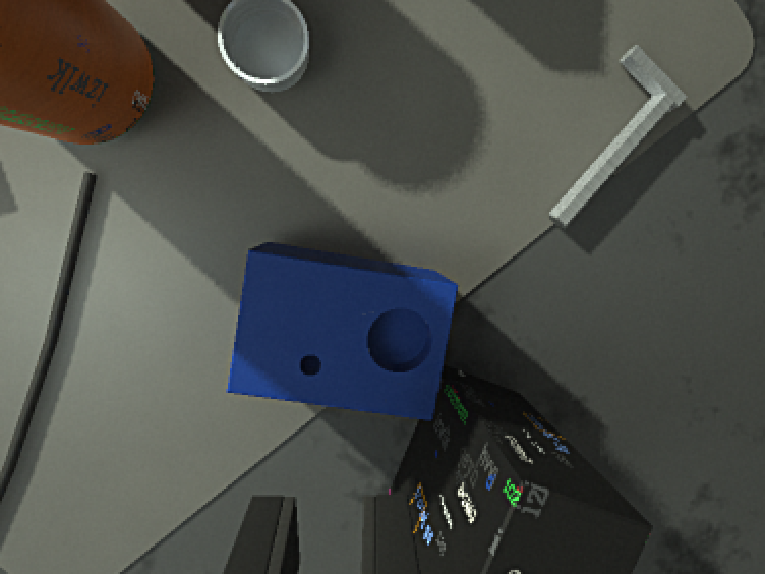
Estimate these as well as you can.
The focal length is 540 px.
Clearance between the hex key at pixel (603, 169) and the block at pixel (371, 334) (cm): 5.3
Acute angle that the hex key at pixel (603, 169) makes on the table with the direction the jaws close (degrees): 48
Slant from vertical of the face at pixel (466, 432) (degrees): 0
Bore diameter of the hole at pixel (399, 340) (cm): 2.2
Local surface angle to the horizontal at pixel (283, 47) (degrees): 0
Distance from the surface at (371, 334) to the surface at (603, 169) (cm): 11.9
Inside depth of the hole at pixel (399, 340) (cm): 1.1
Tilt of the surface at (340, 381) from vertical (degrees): 90
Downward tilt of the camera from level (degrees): 81
